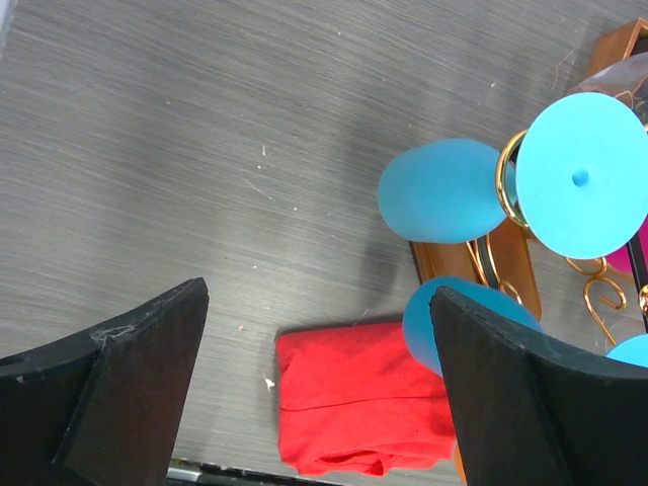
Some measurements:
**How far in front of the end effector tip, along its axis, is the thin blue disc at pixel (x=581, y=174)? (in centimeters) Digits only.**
5.9

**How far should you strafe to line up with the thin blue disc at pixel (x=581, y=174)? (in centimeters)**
12.2 right

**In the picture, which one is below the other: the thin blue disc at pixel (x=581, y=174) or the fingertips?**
the fingertips

